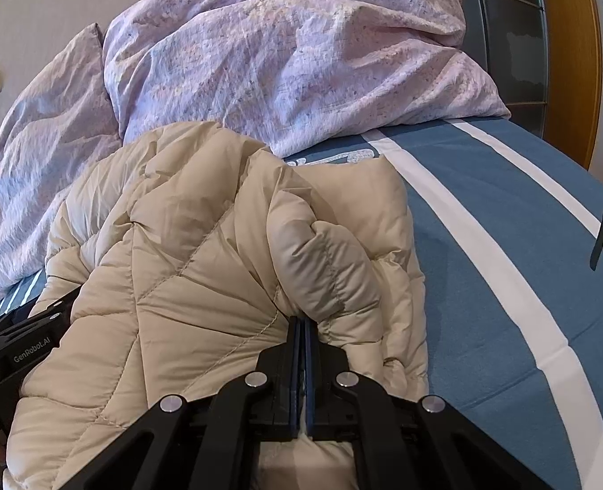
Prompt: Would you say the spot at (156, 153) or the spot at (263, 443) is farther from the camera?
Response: spot at (156, 153)

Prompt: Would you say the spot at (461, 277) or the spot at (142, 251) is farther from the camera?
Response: spot at (461, 277)

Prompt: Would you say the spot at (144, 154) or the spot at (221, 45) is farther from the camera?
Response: spot at (221, 45)

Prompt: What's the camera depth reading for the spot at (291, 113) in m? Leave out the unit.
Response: 0.297

